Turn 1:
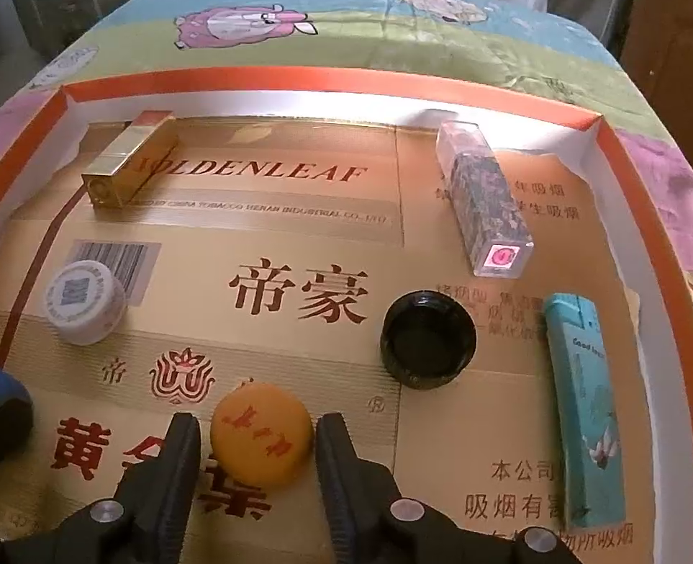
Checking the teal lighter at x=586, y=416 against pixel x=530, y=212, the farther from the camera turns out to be pixel x=530, y=212.
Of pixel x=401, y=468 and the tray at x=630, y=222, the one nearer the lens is pixel x=401, y=468.
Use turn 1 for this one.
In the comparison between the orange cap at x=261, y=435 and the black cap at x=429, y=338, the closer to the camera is the orange cap.
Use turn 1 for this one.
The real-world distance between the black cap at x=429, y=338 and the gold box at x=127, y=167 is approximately 5.6 inches.
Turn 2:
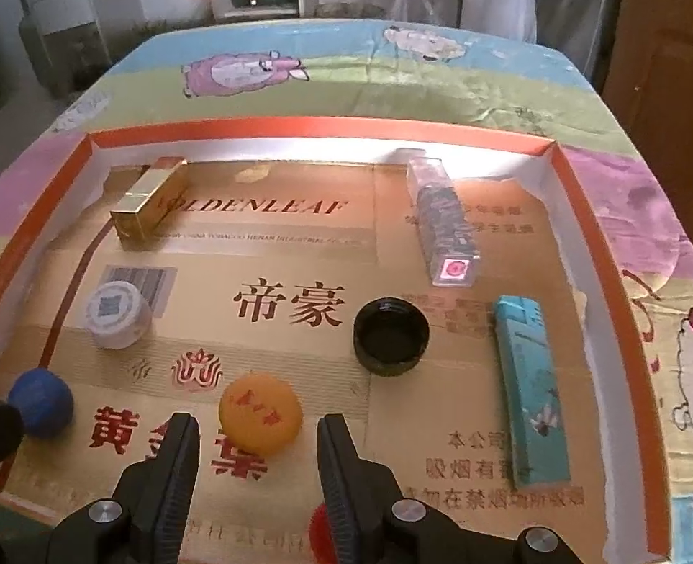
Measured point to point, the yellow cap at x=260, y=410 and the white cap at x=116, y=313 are 3.1 inches apart.
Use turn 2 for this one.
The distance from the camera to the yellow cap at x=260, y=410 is 5.9 inches.
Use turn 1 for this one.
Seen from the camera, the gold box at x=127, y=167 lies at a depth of 6.7 inches.
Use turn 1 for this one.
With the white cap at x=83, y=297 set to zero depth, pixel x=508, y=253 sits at 0.9 inches.
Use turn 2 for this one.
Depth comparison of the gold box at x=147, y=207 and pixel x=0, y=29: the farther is pixel x=0, y=29.
